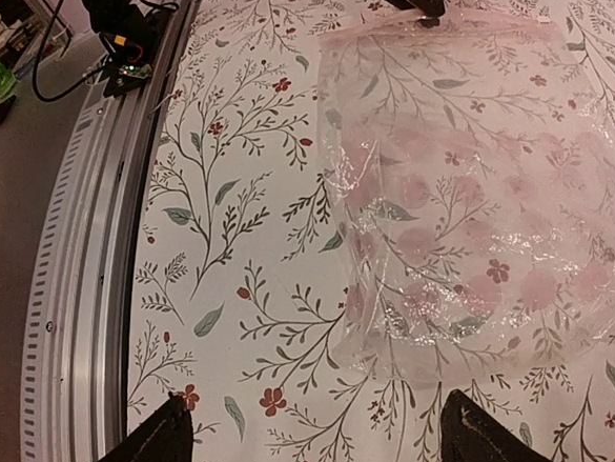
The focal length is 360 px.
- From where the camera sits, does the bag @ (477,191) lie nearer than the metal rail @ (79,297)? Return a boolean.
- True
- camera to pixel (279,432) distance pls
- The depth is 20.2 centimeters.
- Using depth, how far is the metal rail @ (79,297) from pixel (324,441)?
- 24.7 centimeters
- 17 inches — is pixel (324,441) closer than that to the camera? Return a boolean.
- True
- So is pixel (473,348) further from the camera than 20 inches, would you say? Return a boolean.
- False
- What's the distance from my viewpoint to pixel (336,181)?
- Maybe 26.8 centimeters.
